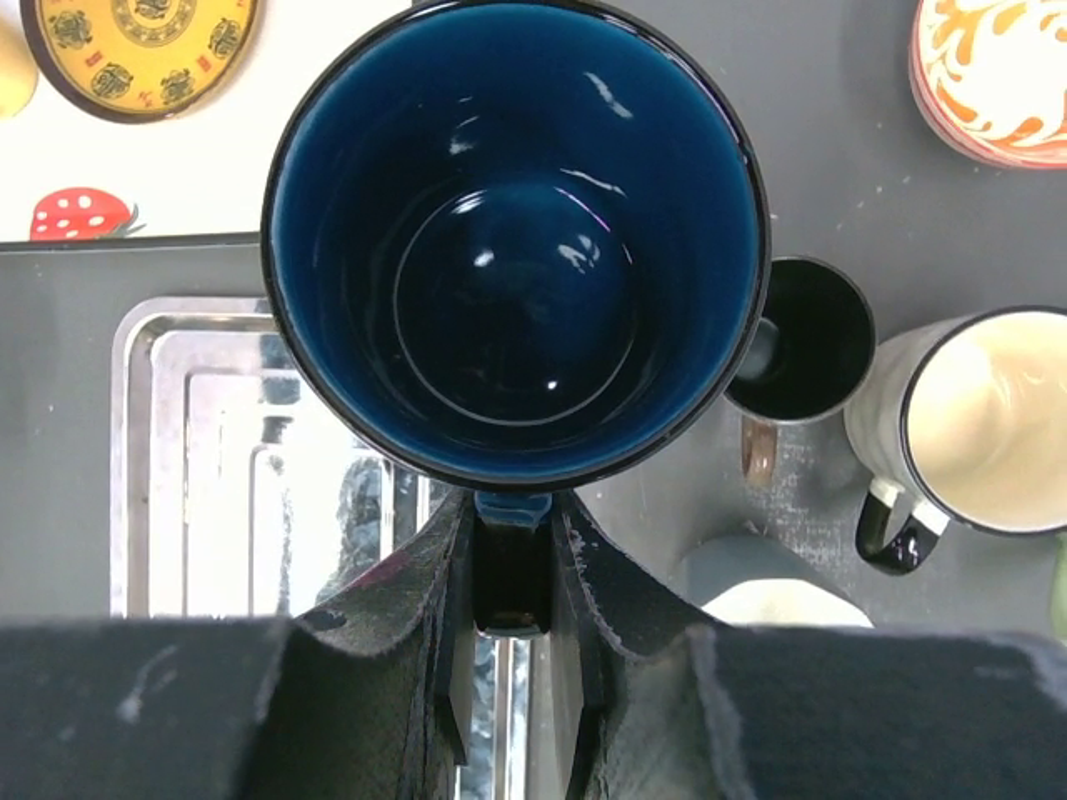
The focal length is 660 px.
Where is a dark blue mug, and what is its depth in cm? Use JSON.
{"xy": [517, 229], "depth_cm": 15.3}
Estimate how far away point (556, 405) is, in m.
0.15
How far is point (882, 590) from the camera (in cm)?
33.9
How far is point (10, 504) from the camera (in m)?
0.41
